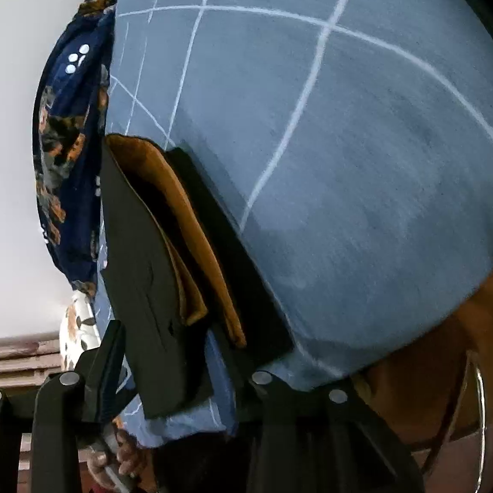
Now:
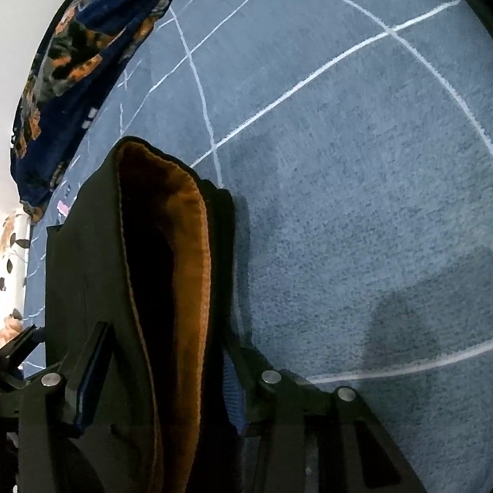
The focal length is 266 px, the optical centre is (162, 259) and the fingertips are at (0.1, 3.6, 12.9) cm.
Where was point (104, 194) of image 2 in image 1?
[116, 181]
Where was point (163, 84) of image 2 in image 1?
[129, 127]
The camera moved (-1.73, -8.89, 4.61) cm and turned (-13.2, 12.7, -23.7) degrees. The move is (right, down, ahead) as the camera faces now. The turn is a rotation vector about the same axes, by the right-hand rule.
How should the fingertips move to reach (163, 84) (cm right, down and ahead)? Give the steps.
Same point in image 1: (129, 127)
Lens distortion: too large to triangulate
Depth ≈ 21.4 cm
Right of the camera ≈ 0.1 cm
Down from the camera ≈ -16.7 cm
From the fingertips = (right, down, depth) - fingertips = (0.1, -16.7, 21.4) - (0.1, 3.6, 12.9) = (0.0, -20.3, 8.5) cm
Between the fingers? no
